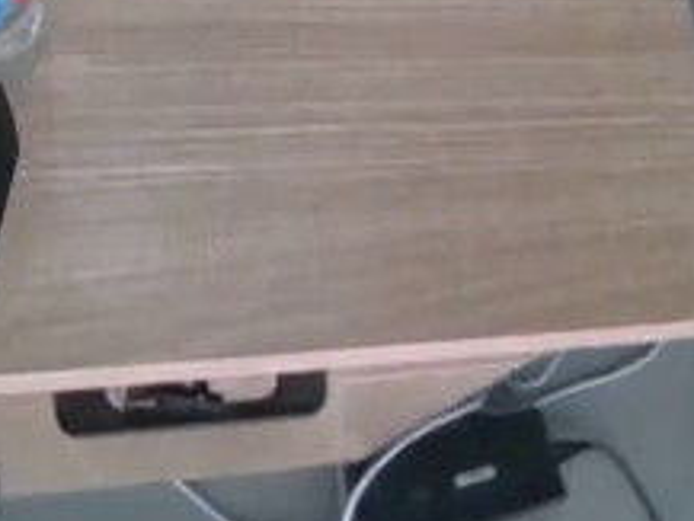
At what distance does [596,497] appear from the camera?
43.72 inches

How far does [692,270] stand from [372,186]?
0.12 meters

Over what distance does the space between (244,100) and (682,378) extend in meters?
0.93

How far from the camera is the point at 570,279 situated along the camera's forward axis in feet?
1.16

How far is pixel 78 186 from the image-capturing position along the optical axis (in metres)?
0.32

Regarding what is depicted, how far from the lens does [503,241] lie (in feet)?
1.15

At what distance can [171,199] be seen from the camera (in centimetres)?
33.0

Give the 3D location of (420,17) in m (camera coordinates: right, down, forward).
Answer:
(0.025, -0.086, 0.361)

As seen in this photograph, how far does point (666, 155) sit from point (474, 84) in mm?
74

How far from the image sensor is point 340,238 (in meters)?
0.34

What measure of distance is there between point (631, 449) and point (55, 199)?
0.93m

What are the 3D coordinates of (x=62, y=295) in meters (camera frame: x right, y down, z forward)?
(-0.087, 0.010, 0.316)

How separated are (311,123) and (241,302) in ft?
0.21

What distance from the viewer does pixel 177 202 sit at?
0.33 meters

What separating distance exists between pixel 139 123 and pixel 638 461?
0.92 m

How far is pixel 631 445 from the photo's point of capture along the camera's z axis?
3.718ft

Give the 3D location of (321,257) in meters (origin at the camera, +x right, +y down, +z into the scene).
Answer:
(-0.009, -0.002, 0.337)

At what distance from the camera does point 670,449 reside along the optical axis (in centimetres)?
114.2
